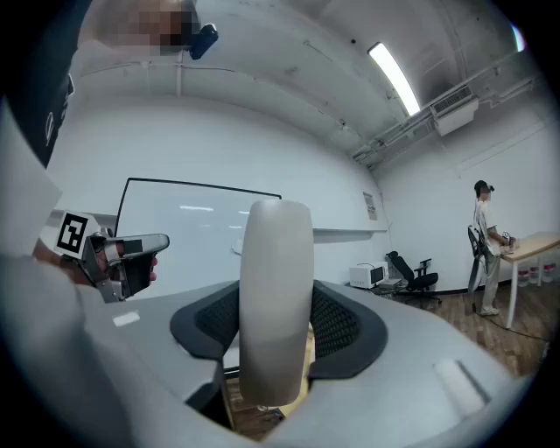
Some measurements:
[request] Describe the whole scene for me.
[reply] This is a wide fisheye view of a white-walled room with a wooden floor and ceiling lights, seen over a pale tabletop. A gripper holds a pale, elongated object in the foreground, and someone close by on the left has a second gripper device with a black-and-white marker on it. On the far right, a person in a cap stands at another table.
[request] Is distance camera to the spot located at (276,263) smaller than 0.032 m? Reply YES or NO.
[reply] NO
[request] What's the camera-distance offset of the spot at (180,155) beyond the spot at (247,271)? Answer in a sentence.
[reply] Depth difference is 0.87 m.
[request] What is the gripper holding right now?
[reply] It is holding an upright, long, pale object with rounded ends between its two dark jaws.
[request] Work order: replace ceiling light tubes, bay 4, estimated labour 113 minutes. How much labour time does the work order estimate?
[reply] The work order estimates 113 minutes of labour.
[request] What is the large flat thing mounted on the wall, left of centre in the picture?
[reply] It is a whiteboard with a dark frame.
